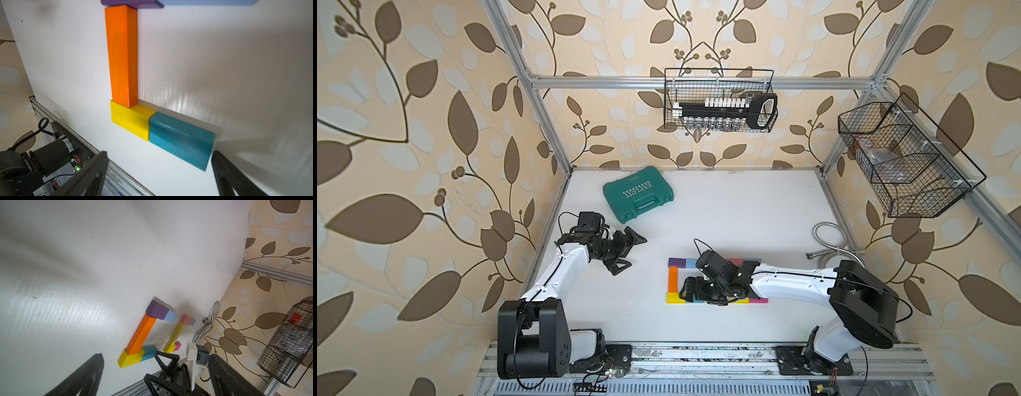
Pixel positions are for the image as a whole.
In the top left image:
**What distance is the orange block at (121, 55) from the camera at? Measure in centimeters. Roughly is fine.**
11 centimeters

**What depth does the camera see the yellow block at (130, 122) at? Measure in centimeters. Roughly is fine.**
13 centimeters

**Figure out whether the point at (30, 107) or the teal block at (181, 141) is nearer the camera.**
The teal block at (181, 141)

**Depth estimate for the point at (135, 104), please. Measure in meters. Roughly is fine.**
0.13 meters

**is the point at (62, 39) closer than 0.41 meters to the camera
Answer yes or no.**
Yes

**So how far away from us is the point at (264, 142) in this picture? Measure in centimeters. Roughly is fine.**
8 centimeters

